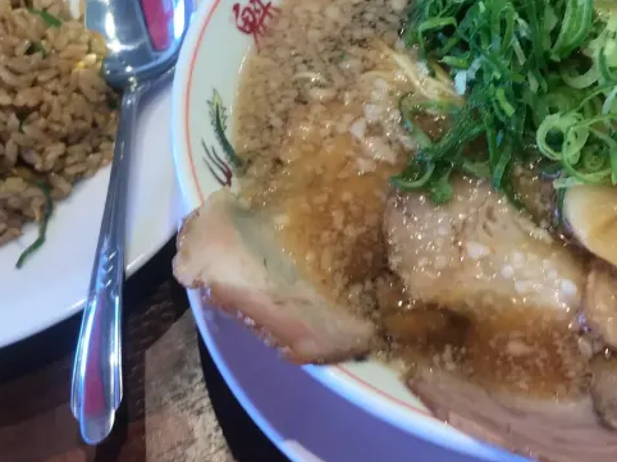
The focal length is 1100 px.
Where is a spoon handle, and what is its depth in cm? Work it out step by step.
Pixel: (105, 297)
Opposite edges: (90, 443), (128, 90)
Size in pixels = √((128 - 90)² + (443 - 90)²) = 355 px
Real size ≈ 9.3 cm
Distance = focal length · real size / size in pixels = 1100 · 9.3 / 355 = 28.8 cm
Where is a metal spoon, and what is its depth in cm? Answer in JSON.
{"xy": [132, 69], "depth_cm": 34.9}
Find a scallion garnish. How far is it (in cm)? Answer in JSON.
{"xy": [562, 77], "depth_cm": 28.3}
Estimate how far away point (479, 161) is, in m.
0.280
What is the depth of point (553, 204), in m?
0.276
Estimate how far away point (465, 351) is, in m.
0.259
